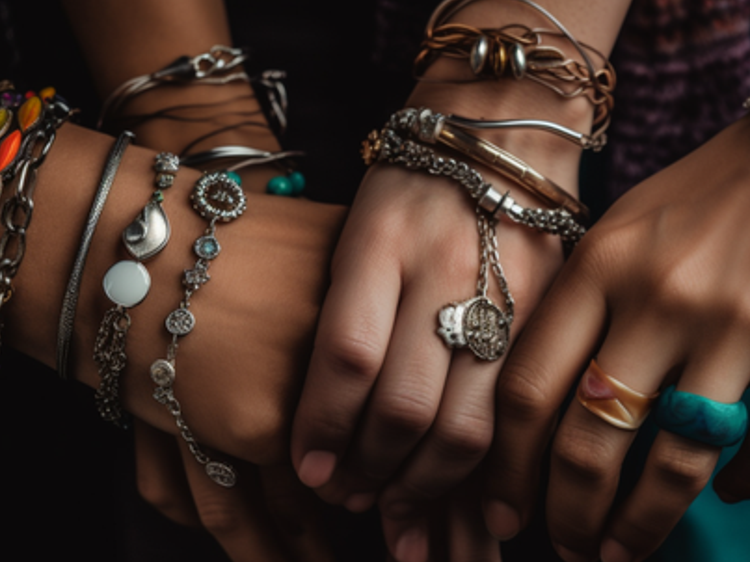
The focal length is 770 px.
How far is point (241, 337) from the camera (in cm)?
21.2
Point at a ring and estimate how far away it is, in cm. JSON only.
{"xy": [702, 417], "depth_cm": 18.7}
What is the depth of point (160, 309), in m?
0.213
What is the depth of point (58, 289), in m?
0.218
